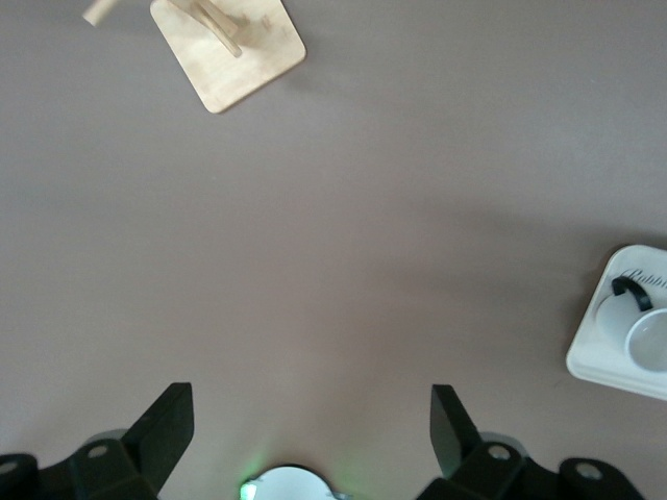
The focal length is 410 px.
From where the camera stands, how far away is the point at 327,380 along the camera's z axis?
67.6 cm

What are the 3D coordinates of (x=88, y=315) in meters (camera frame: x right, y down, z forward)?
(-0.422, 0.103, 0.680)

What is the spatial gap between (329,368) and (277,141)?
37.0 cm

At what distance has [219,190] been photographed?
606mm

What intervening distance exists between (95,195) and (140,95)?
0.171 m

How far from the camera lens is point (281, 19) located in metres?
0.531

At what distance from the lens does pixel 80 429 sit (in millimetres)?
746

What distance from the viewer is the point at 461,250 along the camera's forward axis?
1.970ft

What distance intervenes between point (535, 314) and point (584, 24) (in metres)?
0.400

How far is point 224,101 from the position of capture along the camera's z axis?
1.851ft

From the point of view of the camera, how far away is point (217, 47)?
0.546 m

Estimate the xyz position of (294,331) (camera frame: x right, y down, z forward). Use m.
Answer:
(-0.069, 0.126, 0.657)

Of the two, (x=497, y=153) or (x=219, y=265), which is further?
(x=219, y=265)

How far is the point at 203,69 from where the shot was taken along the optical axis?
0.555m

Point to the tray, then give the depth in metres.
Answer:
[600, 355], 0.618 metres

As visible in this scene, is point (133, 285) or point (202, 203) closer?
point (202, 203)

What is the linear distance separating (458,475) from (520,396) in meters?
0.647

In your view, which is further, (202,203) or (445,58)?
(202,203)
